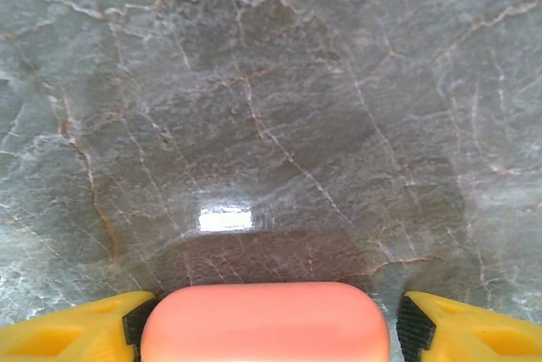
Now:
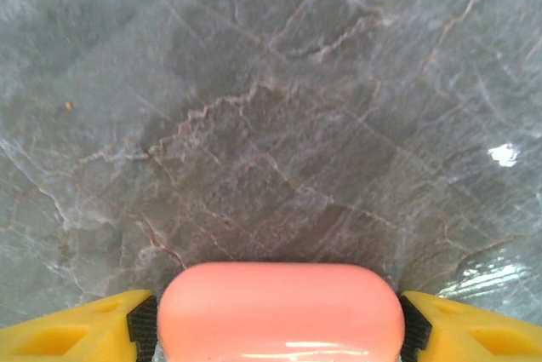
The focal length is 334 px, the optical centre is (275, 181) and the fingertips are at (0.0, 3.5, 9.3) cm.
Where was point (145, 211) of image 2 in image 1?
[68, 88]
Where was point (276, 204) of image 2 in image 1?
[231, 141]
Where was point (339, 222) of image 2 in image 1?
[287, 186]
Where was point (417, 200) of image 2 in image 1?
[370, 191]
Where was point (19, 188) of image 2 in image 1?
out of view
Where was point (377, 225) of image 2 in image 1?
[323, 203]
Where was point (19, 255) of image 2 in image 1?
out of view
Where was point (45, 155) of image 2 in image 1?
out of view
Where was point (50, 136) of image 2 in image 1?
out of view
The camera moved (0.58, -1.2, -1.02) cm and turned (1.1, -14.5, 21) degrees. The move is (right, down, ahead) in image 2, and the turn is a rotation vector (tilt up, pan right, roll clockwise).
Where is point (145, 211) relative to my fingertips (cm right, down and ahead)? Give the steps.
In image 1: (68, 88)
Lens distortion: small
Corrected for the turn = (68, 88) rotated by (-1.1, 14.5, -21) degrees = (155, 162)
Parallax in y = 162 − 211 = -49 px
Pixels from centre = 162 − 181 = -19 px
Depth = (focal length × move down − pixels from centre × move ahead) / parallax = (334 × (-1.2) − (-19) × (-1.02)) / (-49) = (-400.8 − 19.38) / (-49) = -420.18 / (-49) = 8.6 cm
Right of the camera = (x − centre x) × depth / focal length = (145 − 275) × 8.6 / 334 = -3.3 cm
Down from the camera = (y − centre y) × depth / focal length = (211 − 181) × 8.6 / 334 = 0.8 cm
Offset = (right, down, depth) − fingertips = (-3.3, 0.8, 8.6) − (0.0, 3.5, 9.3) = (-3.3, -2.7, -0.7) cm
Between the fingers? no
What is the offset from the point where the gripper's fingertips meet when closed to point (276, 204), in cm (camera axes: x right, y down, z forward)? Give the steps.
In image 1: (231, 141)
Lens distortion: small
Corrected for the turn = (231, 141) rotated by (-1.1, 14.5, -21) degrees = (304, 151)
Parallax in y = 151 − 204 = -53 px
Pixels from centre = 151 − 181 = -30 px
Depth = (focal length × move down − pixels from centre × move ahead) / parallax = (334 × (-1.2) − (-30) × (-1.02)) / (-53) = (-400.8 − 30.6) / (-53) = -431.4 / (-53) = 8.1 cm
Right of the camera = (x − centre x) × depth / focal length = (276 − 275) × 8.1 / 334 = 0.0 cm
Down from the camera = (y − centre y) × depth / focal length = (204 − 181) × 8.1 / 334 = 0.6 cm
Offset = (right, down, depth) − fingertips = (0.0, 0.6, 8.1) − (0.0, 3.5, 9.3) = (0.0, -2.9, -1.2) cm
Between the fingers? no
